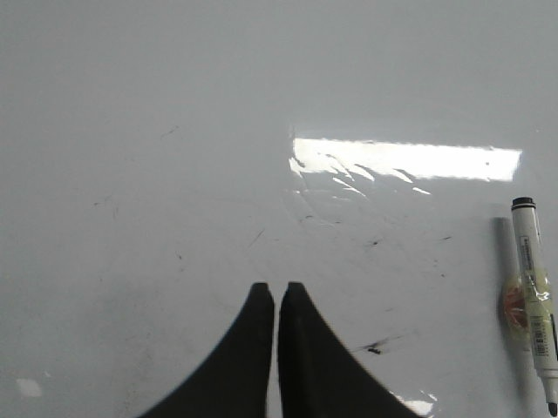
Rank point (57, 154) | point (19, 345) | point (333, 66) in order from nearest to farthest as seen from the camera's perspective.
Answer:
1. point (19, 345)
2. point (57, 154)
3. point (333, 66)

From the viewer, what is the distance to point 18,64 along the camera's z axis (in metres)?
0.33

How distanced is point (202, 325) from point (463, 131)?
24.2cm

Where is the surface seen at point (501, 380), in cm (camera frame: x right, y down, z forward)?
(14.0, 11.9, 27.3)

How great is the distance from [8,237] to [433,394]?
0.29 meters

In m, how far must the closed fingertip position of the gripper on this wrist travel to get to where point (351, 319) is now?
0.18

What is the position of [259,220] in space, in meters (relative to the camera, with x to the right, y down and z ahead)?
(-0.014, 0.020, 0.300)

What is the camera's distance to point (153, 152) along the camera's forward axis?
0.31m

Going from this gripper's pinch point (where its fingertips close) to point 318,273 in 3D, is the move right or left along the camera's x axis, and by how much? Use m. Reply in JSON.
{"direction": "right", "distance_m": 0.027}

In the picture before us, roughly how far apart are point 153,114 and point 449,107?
0.761ft

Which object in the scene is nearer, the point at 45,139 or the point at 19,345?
the point at 19,345

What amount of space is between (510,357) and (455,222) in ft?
0.30

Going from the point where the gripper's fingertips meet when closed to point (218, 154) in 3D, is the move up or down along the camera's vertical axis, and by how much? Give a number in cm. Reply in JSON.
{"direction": "up", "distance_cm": 6.0}

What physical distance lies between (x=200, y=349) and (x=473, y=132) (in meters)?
0.26

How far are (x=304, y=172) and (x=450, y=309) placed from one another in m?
0.14

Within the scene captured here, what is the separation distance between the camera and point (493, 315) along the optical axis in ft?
0.94

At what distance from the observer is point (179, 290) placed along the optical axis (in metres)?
0.28

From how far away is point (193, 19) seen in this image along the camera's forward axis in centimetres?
35.7

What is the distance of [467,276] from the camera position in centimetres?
29.6

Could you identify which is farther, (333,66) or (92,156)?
(333,66)

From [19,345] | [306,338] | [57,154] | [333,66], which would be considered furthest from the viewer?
[333,66]

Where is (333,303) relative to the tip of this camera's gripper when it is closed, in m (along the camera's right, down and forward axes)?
(0.036, 0.040, 0.166)

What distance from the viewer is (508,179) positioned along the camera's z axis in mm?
326

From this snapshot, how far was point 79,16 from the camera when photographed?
348mm

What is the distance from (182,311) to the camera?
0.900 ft

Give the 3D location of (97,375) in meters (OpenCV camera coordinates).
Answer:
(-0.109, 0.110, 0.259)
